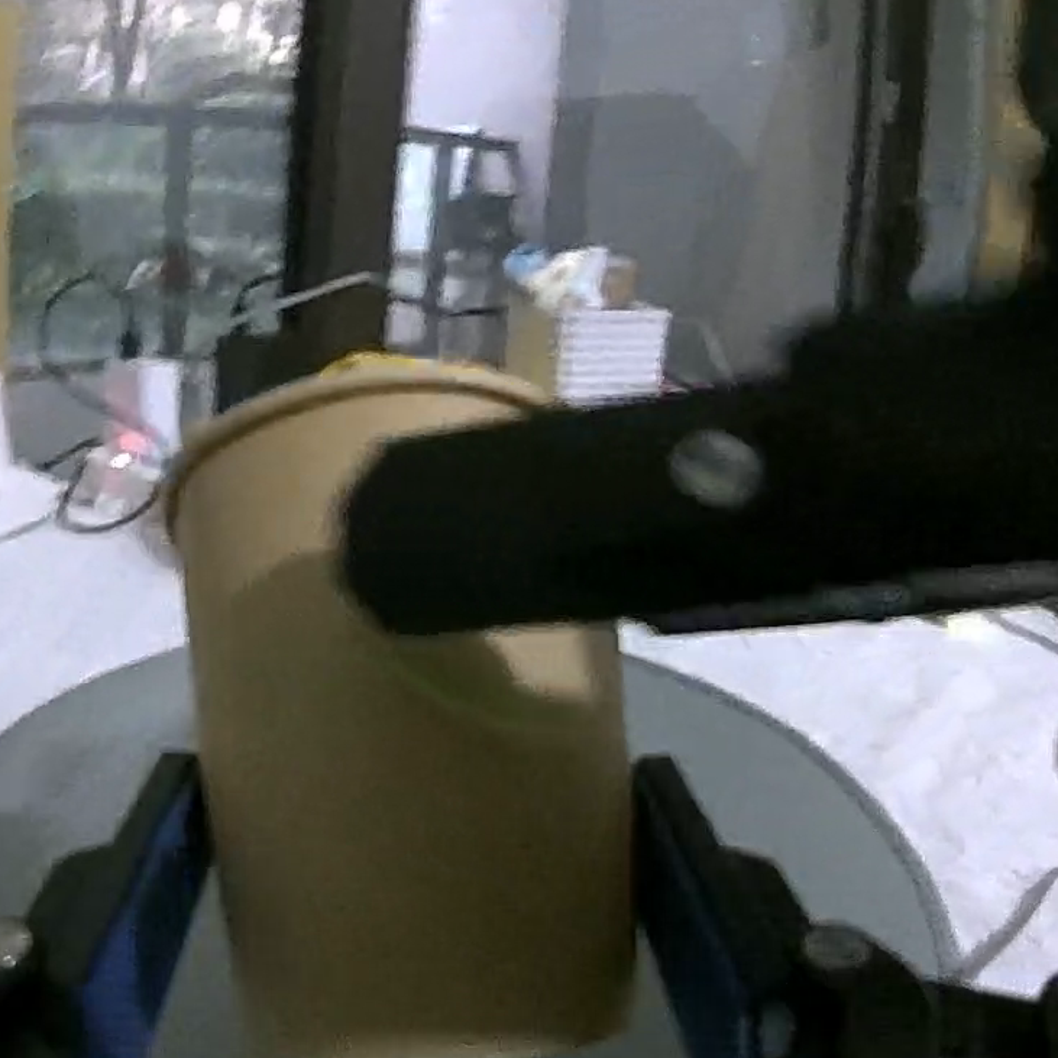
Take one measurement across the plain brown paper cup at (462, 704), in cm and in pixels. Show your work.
Actual span ≈ 5.3 cm
Endpoints: (193, 739), (621, 685)
Apparent span = √((621 - 193)² + (739 - 685)²) = 431 px
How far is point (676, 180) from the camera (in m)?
0.909
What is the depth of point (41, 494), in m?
0.499
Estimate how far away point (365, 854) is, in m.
0.090
